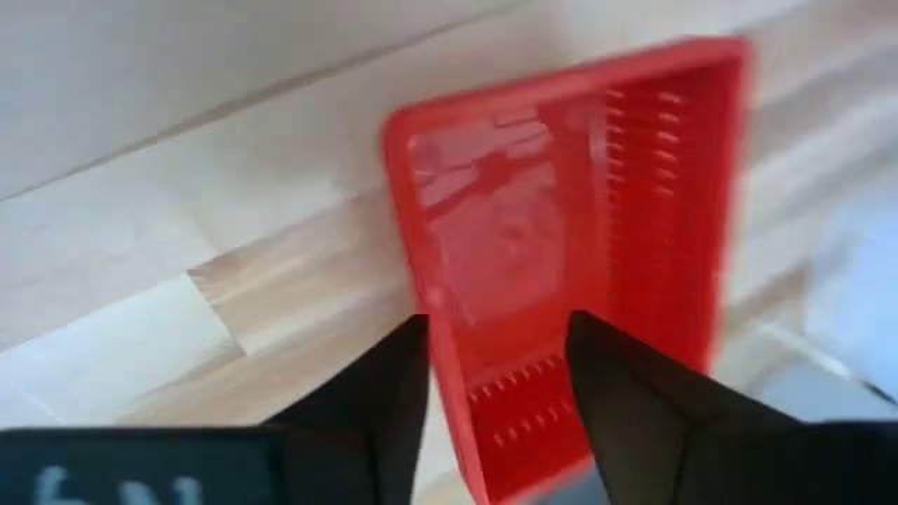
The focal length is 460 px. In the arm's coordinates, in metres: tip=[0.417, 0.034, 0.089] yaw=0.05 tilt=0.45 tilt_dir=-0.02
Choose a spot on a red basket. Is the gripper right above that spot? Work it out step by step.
Red basket: pixel (563, 169)
Going straight down, the gripper lands at: (376, 218)
Error right in the picture ≈ 0.082 m
Error up in the picture ≈ 0.017 m
Picture right, in the arm's axes = (cos(yaw), sin(yaw)) = (cos(0.05), sin(0.05)) = (0.999, 0.050)
Picture up, in the arm's axes = (-sin(yaw), cos(yaw)) = (-0.050, 0.999)
Move = error right × picture right + error up × picture up = 0.082 × (0.999, 0.050) + 0.017 × (-0.050, 0.999) = (0.081, 0.021) m
New position = tip + move = (0.417, 0.034) + (0.081, 0.021) = (0.498, 0.055) m
Length of the move = √(0.081² + 0.021²) = 0.084 m
Lined up (within 0.02 m)? 0.084 ≥ 0.02, so no
